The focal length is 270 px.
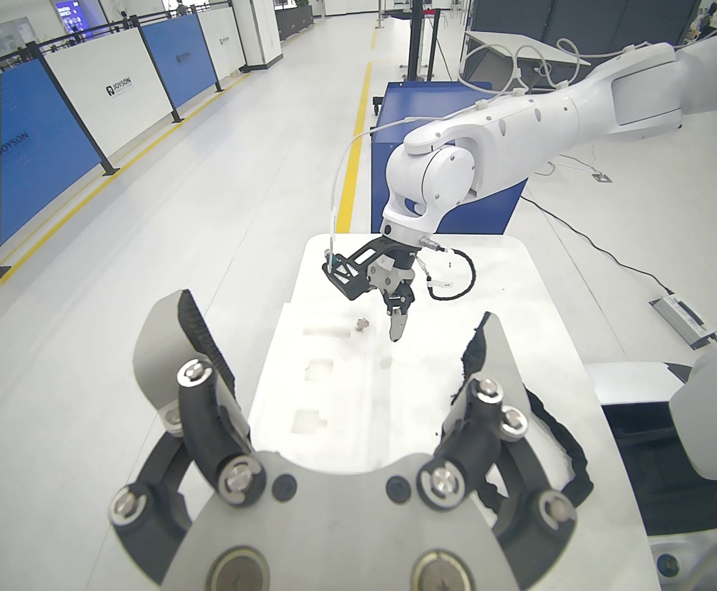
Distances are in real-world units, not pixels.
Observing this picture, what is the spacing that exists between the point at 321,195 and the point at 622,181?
7.895 ft

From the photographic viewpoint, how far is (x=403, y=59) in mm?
4545

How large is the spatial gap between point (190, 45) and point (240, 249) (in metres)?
4.040

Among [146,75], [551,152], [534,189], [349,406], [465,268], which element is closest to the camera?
[551,152]

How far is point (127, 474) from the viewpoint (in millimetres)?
958

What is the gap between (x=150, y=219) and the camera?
2.032 m

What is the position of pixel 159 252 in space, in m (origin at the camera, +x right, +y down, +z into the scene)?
(-1.238, -0.328, 1.771)

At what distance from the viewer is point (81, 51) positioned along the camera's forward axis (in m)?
2.143

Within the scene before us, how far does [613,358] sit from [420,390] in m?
1.244

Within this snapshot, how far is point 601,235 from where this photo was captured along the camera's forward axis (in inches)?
63.01

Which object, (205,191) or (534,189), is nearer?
(534,189)

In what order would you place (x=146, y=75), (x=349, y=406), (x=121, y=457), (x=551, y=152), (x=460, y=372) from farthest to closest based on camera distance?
1. (x=146, y=75)
2. (x=121, y=457)
3. (x=460, y=372)
4. (x=349, y=406)
5. (x=551, y=152)

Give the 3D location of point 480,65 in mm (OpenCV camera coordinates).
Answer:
(1418, -2420, 2593)

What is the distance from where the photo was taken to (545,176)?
2.057m

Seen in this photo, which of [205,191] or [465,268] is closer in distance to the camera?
[465,268]

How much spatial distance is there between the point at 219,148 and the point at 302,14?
6065 millimetres

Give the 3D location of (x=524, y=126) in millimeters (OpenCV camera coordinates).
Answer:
(213, -205, 300)

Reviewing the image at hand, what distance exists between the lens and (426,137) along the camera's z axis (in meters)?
0.313

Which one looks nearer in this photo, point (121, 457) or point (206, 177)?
point (121, 457)

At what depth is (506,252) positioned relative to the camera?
692mm

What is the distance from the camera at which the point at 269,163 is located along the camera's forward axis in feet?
8.052

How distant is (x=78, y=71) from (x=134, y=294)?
2492mm

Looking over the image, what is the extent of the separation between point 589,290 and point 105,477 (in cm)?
237.8
